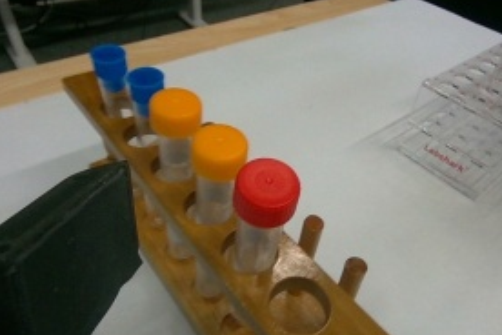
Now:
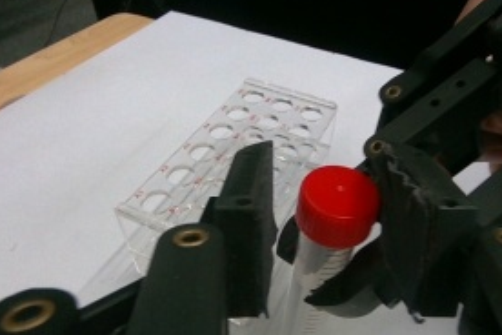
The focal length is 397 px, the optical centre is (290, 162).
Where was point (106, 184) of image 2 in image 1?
[368, 91]
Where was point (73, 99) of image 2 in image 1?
[340, 35]
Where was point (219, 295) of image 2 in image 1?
on the gripper
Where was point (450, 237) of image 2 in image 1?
on the gripper
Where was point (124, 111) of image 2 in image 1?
[378, 52]
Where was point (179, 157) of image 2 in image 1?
[459, 68]
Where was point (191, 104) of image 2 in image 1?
[430, 61]
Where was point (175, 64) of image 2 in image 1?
[415, 32]
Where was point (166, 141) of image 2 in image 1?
[410, 78]
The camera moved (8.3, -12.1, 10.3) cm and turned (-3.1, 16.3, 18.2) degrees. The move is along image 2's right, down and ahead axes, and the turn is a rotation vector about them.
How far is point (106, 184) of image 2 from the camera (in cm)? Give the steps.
Same point in image 1: (368, 91)
Lens distortion: small
Without the rotation = (368, 91) rotated by (3.1, -16.3, -18.2) degrees = (226, 66)
Shift in x = 226 - 106 = 120 px
Pixels from centre = 226 - 290 = -64 px
Depth = (focal length * move right - pixels from centre * move ahead) / shift = (397 * 8.3 - (-64) * 10.3) / 120 = (3295.1 - (-659.2)) / 120 = 3954.3 / 120 = 33.0 cm
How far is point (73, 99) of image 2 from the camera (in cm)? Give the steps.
Same point in image 1: (340, 35)
Lens distortion: small
Without the rotation = (340, 35) rotated by (3.1, -16.3, -18.2) degrees = (180, 17)
Shift in x = 180 - 73 = 107 px
Pixels from centre = 180 - 290 = -110 px
Depth = (focal length * move right - pixels from centre * move ahead) / shift = (397 * 8.3 - (-110) * 10.3) / 107 = (3295.1 - (-1133)) / 107 = 4428.1 / 107 = 41.4 cm
